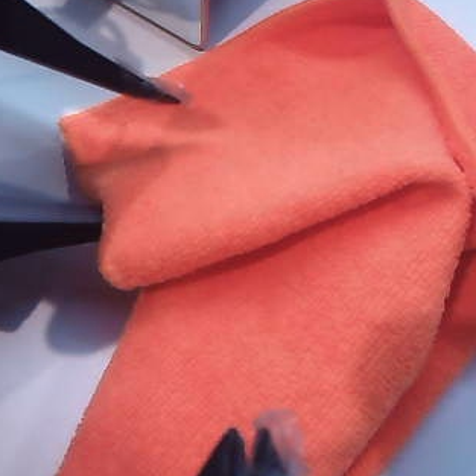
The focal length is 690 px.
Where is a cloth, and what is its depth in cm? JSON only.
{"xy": [323, 251], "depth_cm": 21.6}
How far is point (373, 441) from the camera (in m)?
0.23
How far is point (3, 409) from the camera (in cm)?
24.1
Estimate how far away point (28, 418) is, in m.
0.24
